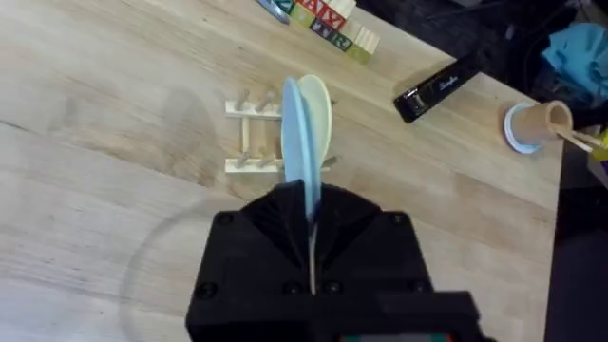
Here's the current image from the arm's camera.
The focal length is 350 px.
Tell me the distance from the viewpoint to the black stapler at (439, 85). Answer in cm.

Roughly 45.0 cm.

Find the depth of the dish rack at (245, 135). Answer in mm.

Estimated at 409 mm.

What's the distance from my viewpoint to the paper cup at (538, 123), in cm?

51.1 cm, roughly.

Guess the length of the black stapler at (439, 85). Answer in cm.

I make the black stapler at (439, 85) about 14.0 cm.

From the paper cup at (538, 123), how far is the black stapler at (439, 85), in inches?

approx 7.3 in

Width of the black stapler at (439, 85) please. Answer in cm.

Probably around 3.3 cm.

